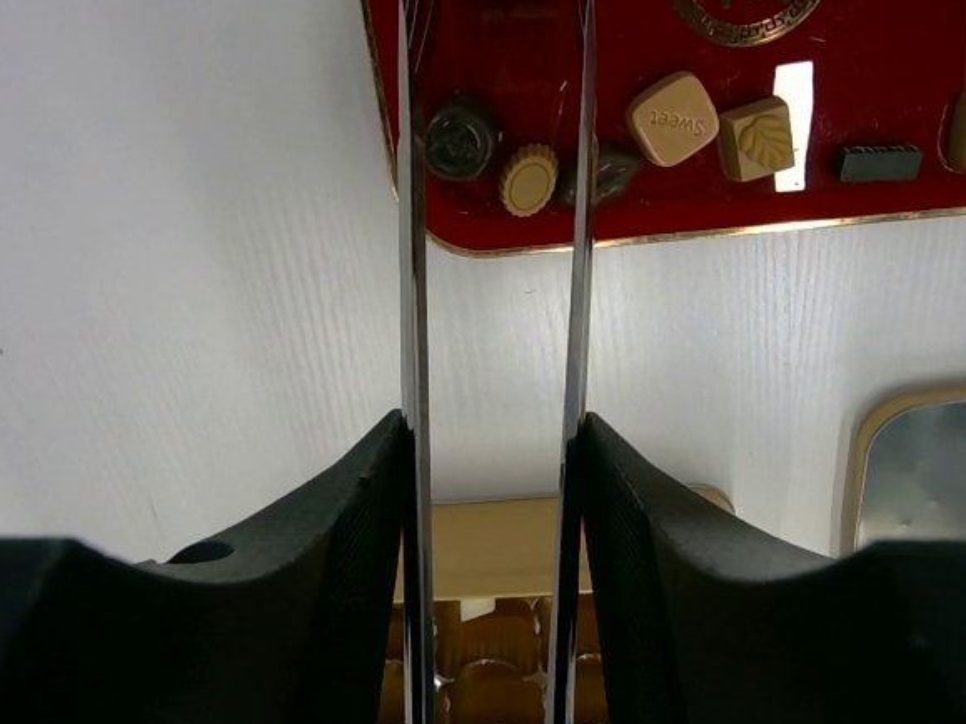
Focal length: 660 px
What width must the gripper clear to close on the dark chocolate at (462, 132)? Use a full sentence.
Edge to edge, the dark chocolate at (462, 132) spans 22 mm.
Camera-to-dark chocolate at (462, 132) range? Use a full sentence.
Along the camera's viewing axis, the dark chocolate at (462, 132) is 212 mm out.
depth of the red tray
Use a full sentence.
The red tray appears at a camera distance of 210 mm.
